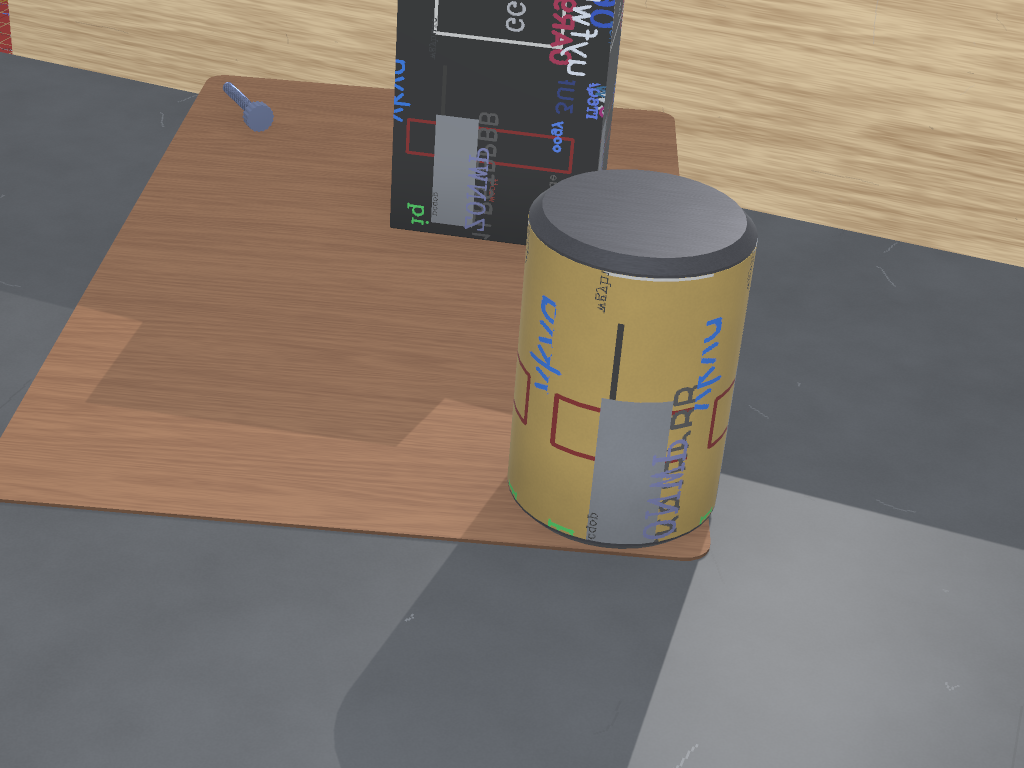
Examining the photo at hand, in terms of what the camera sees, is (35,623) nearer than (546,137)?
Yes

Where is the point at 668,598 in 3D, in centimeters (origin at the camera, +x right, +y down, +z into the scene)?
(5.1, 7.0, 55.2)

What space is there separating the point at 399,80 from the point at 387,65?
0.492 m

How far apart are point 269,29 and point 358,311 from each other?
1.935 ft

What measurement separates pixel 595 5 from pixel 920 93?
449 millimetres

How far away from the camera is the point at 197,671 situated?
1.660 ft

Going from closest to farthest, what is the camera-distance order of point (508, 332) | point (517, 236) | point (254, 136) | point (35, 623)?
point (35, 623)
point (508, 332)
point (517, 236)
point (254, 136)

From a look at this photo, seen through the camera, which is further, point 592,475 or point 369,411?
point 369,411

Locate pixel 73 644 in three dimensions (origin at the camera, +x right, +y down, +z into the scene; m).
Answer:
(-0.133, 0.079, 0.513)

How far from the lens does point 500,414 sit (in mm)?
640

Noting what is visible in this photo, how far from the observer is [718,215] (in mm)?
544

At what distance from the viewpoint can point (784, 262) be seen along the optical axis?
77.1 centimetres

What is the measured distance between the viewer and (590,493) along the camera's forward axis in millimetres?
557

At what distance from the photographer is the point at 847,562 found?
576mm

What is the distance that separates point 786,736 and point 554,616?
84 millimetres

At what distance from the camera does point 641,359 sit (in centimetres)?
52.9

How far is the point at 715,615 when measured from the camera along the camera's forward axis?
54.6cm
